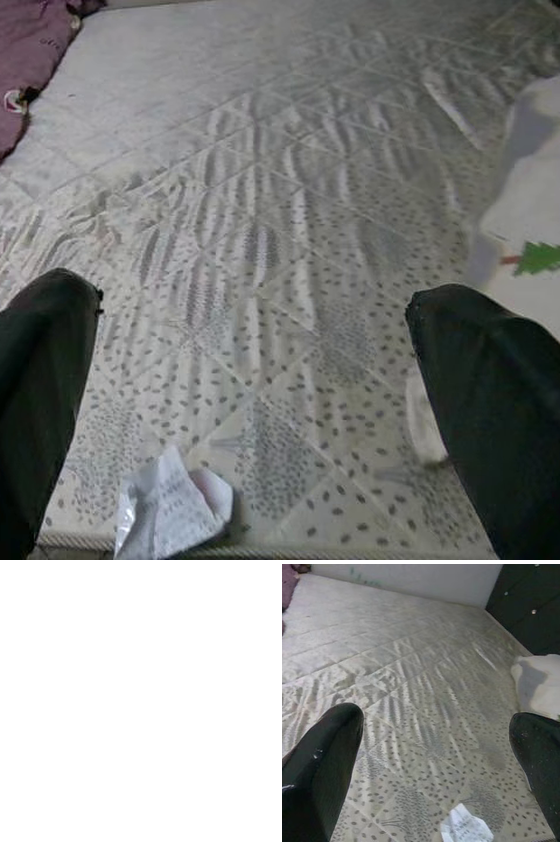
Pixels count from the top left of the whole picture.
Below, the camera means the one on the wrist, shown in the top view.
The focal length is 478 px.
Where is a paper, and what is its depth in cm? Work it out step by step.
Pixel: (175, 509)
Opposite edges: (118, 502), (232, 502)
Size in the image = 232 − 118 = 114 px
Actual size ≈ 9.3 cm
Distance = focal length × actual size / size in the image = 478 × 9.3 / 114 = 39.0 cm
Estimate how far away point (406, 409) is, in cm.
44.1
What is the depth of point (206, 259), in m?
0.605
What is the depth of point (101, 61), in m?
1.064
